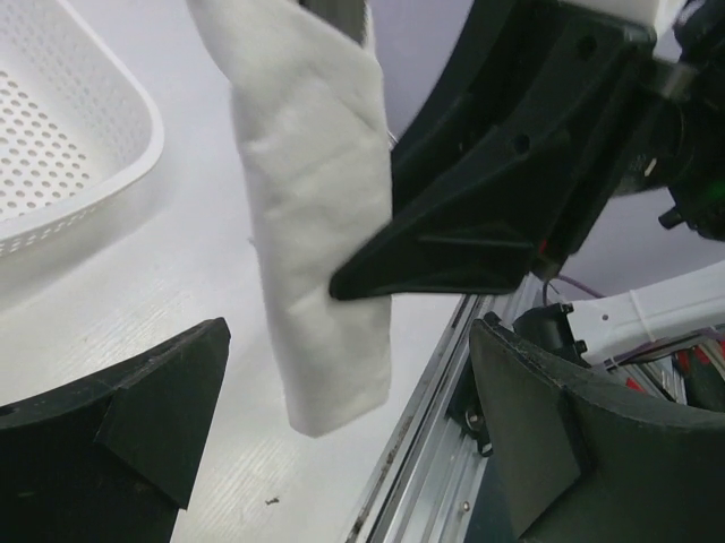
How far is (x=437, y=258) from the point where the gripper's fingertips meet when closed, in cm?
4.2

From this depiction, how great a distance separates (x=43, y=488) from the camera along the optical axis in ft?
0.212

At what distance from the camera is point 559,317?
49.2 cm

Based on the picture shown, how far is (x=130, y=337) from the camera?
35.8 centimetres

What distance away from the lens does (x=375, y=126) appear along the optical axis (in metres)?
0.126

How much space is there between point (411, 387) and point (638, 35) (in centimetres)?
43.7

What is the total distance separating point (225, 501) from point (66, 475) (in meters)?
0.320

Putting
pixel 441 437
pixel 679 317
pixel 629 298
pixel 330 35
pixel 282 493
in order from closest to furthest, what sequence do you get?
pixel 330 35
pixel 282 493
pixel 679 317
pixel 629 298
pixel 441 437

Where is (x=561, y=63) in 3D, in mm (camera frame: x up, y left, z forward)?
(67, -61, 138)

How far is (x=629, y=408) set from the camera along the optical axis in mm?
71

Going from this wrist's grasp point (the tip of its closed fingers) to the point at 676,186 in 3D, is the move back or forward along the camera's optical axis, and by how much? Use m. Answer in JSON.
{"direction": "forward", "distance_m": 0.075}

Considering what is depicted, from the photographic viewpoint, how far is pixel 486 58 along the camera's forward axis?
0.156 metres

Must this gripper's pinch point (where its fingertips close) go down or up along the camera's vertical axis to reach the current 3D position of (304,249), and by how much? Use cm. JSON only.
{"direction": "up", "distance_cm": 2.5}

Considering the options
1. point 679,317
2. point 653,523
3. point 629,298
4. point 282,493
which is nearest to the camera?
point 653,523

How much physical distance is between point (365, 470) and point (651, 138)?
37.4 centimetres

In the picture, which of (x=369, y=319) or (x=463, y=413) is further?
(x=463, y=413)

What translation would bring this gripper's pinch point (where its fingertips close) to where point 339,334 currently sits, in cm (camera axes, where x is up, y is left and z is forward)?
(-0.5, 0.4, 1.8)

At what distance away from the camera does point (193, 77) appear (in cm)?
52.7

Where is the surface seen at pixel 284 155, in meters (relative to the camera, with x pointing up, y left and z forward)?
(0.032, 0.021, 0.114)

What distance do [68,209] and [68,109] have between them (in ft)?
0.547

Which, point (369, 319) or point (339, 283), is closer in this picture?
point (339, 283)

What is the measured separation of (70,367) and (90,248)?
0.337 feet

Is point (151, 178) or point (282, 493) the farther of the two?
point (151, 178)

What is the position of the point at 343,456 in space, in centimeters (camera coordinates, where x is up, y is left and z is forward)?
(-17.3, 2.1, 42.7)

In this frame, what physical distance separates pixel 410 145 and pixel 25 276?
326mm

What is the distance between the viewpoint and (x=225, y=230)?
45.9 cm

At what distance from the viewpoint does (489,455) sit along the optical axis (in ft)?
1.749
